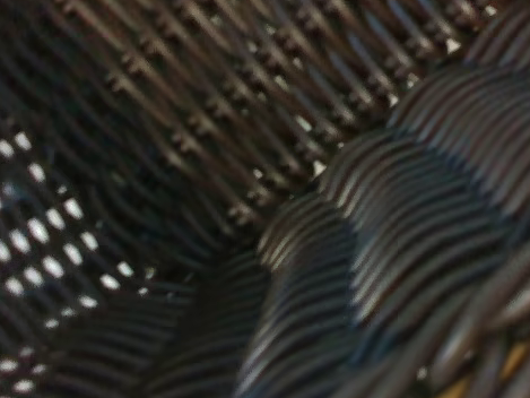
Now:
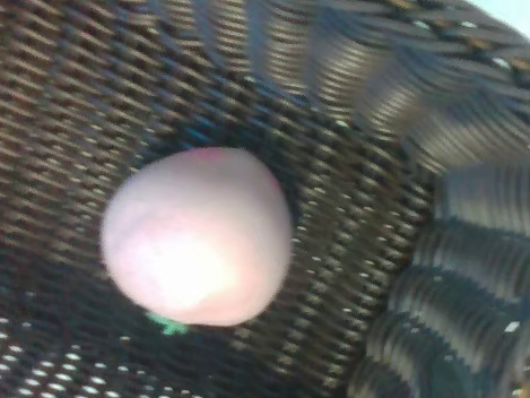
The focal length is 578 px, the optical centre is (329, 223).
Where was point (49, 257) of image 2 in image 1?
out of view
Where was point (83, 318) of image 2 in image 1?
out of view
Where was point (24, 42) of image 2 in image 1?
out of view
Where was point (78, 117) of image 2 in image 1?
out of view
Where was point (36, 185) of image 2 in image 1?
out of view
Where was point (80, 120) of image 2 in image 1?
out of view
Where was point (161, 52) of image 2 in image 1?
out of view
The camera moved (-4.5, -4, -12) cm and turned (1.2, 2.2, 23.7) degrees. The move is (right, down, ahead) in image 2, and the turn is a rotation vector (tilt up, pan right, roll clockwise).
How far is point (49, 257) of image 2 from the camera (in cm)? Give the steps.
In image 1: out of view, so can't triangulate
Depth by eye ≈ 24.3 cm
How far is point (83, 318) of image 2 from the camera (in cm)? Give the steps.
In image 1: out of view, so can't triangulate
Depth by eye ≈ 24.5 cm
